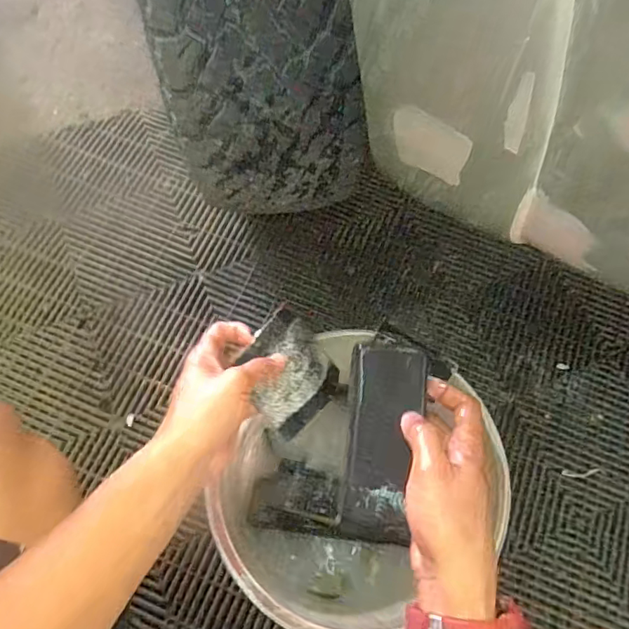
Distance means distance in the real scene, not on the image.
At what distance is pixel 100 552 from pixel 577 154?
0.404m

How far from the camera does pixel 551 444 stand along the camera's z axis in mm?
840

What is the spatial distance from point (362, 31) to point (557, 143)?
15.7cm

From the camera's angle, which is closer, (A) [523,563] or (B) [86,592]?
(B) [86,592]

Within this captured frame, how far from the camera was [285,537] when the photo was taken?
661 mm

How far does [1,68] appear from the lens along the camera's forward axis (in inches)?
42.57

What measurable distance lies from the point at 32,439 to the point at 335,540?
38.3 cm

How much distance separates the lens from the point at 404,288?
3.071ft

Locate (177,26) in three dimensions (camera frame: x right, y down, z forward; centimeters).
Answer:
(-12.5, -26.3, 48.6)

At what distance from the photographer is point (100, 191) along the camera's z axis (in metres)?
0.990

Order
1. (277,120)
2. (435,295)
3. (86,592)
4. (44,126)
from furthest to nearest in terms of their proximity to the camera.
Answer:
(44,126) > (435,295) > (277,120) > (86,592)

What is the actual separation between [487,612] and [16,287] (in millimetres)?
874

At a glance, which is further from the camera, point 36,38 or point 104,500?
point 36,38

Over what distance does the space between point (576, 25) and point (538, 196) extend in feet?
0.445

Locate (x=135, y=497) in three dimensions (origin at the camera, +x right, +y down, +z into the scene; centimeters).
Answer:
(-12.2, 12.5, 36.4)

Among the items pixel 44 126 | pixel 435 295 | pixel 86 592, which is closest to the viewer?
pixel 86 592

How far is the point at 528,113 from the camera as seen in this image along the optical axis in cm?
34.2

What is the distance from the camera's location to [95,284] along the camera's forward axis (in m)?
0.917

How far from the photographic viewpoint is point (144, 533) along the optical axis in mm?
368

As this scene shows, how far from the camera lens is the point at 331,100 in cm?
54.2

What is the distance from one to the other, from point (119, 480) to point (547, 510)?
2.250ft

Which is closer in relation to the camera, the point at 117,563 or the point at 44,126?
the point at 117,563

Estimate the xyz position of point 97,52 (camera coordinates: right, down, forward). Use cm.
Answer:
(-47.8, -57.6, 116.9)
